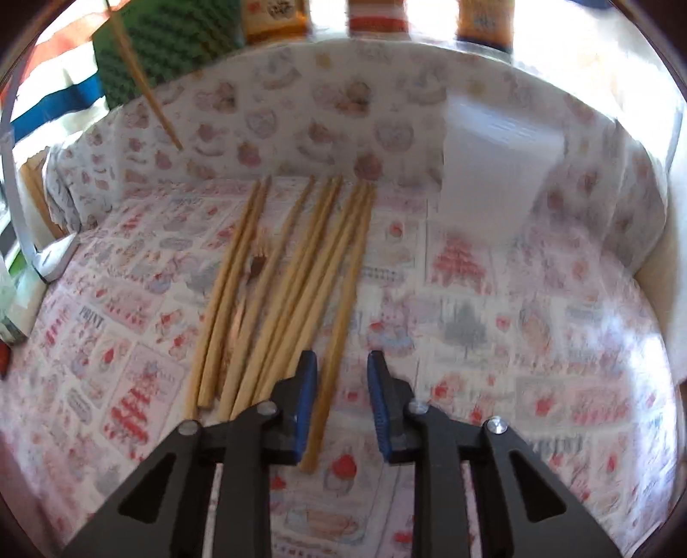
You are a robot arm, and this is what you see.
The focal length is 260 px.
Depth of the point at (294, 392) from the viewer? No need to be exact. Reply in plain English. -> The camera is 0.09 meters from the point at (294, 392).
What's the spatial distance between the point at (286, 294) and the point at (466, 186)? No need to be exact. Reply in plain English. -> 0.14 meters
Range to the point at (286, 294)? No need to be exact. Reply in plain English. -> Somewhere near 0.16 meters.
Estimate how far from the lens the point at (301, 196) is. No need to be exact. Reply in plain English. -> I'd say 0.23 meters.
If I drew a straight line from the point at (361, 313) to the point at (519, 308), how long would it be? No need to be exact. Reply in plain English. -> Roughly 0.11 meters.
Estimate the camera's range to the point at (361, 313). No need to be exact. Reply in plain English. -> The point at (361, 313) sits about 0.15 meters away.
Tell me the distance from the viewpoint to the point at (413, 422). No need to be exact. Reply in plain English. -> 0.07 meters from the camera.
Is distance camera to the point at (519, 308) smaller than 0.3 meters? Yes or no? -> yes
